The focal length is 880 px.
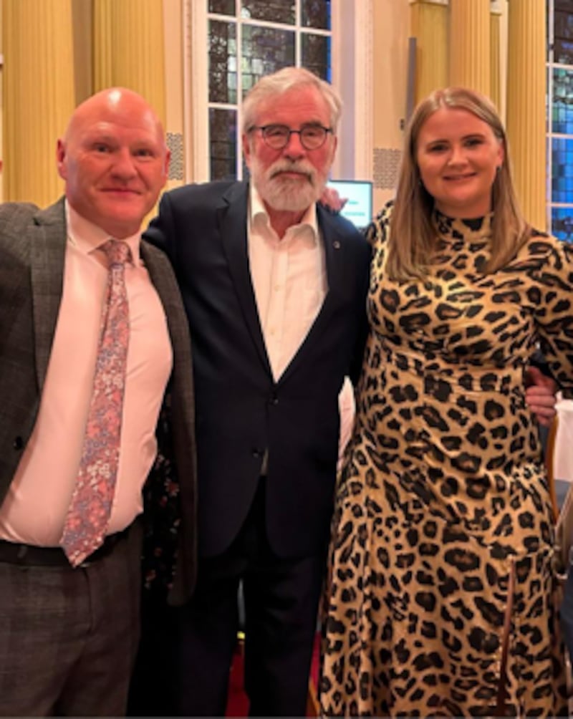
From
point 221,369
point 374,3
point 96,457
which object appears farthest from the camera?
point 374,3

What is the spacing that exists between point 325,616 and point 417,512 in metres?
0.39

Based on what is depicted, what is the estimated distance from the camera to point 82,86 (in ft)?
24.2

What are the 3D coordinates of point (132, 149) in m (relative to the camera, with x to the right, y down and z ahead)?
(-0.32, -0.44, 1.85)

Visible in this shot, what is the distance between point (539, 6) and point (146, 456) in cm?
877

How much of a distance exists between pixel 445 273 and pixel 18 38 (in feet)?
18.3

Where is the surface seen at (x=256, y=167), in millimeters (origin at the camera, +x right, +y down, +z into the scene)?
(-73, -474, 2180)

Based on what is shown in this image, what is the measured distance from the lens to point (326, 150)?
2.21 meters

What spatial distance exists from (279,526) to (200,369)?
1.36ft

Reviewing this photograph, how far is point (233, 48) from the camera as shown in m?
8.57

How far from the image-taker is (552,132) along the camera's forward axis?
10.7 m

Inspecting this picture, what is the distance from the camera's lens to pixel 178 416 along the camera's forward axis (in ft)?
6.43

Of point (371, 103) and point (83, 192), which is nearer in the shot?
point (83, 192)

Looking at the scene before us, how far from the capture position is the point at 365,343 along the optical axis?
7.32 feet

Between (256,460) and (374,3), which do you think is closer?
(256,460)

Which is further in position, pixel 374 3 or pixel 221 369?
pixel 374 3

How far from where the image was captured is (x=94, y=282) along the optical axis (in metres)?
1.81

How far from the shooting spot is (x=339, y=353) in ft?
7.00

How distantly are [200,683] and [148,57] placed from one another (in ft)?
19.2

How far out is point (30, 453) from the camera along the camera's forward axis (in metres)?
1.70

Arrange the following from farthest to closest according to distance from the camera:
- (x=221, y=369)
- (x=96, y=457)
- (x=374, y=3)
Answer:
1. (x=374, y=3)
2. (x=221, y=369)
3. (x=96, y=457)

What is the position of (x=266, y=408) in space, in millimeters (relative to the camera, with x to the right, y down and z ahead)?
(-47, 114, 2057)

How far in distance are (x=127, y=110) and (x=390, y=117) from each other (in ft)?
24.8
